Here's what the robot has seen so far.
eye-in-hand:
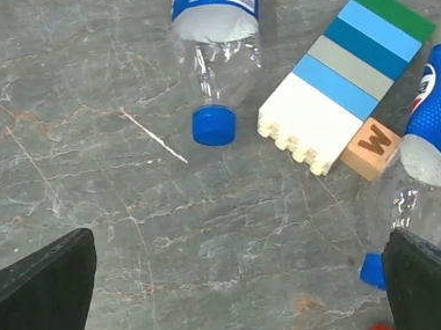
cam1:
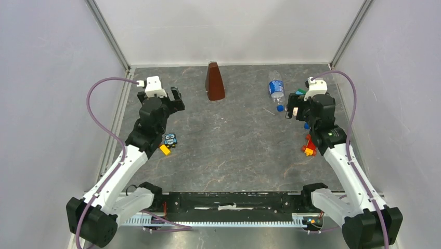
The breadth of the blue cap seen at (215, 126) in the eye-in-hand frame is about 0.030 meters.
